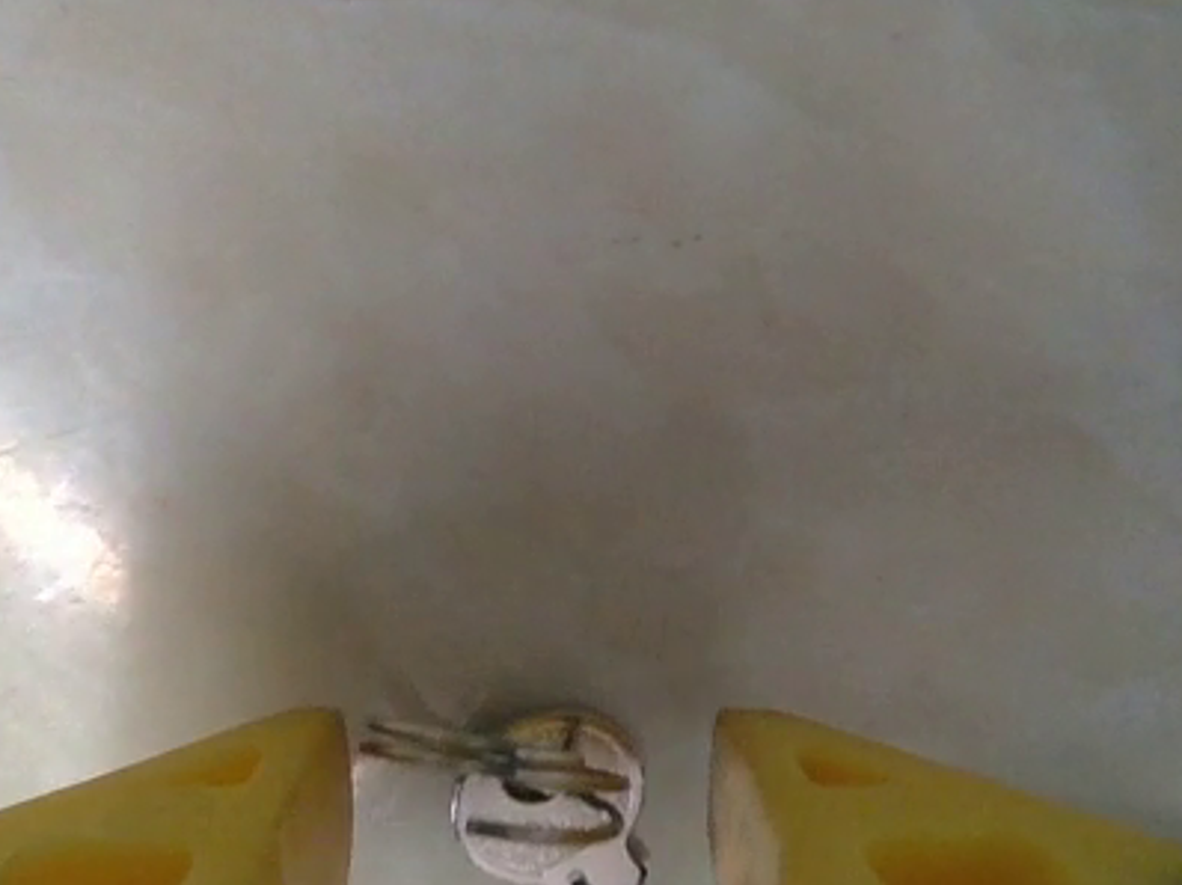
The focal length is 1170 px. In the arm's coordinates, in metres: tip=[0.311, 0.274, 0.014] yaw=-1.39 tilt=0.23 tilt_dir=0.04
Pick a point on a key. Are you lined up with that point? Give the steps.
Key: pixel (559, 818)
Where the gripper would land: (531, 734)
Gap right in the picture: about 0.002 m
Gap up in the picture: about -0.007 m
Picture right, in the arm's axes = (cos(yaw), sin(yaw)) = (cos(-1.39), sin(-1.39)) = (0.180, -0.984)
Picture up, in the arm's axes = (-sin(yaw), cos(yaw)) = (0.984, 0.180)
Move = gap right * picture right + gap up * picture up = 0.002 * (0.180, -0.984) + (-0.007) * (0.984, 0.180) = (-0.007, -0.003) m
Goal = tip + move = (0.311, 0.274) + (-0.007, -0.003) = (0.304, 0.271) m
Length of the move = sqrt((-0.007)^2 + (-0.003)^2) = 0.008 m
Lined up (within 0.02 m)? 0.008 < 0.02, so yes
